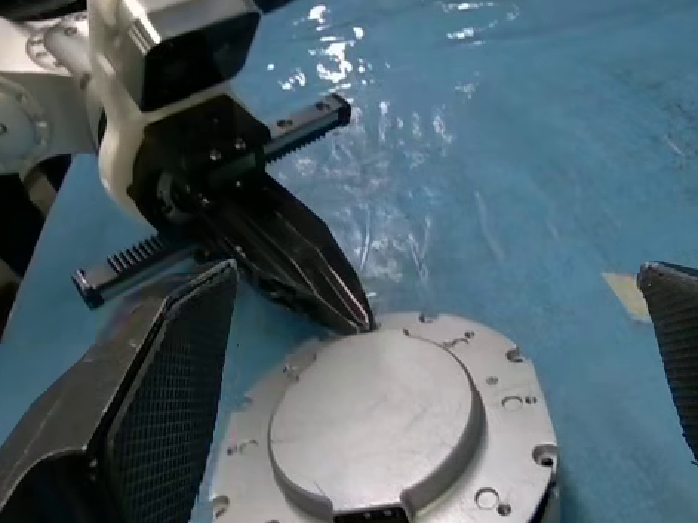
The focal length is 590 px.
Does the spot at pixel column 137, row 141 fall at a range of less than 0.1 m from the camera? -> No
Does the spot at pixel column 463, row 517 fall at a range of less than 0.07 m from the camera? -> No
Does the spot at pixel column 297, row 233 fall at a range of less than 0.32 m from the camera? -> Yes
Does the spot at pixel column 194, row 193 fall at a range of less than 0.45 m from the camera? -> Yes
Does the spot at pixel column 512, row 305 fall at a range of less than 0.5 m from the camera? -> Yes
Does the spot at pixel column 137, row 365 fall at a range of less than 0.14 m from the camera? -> Yes
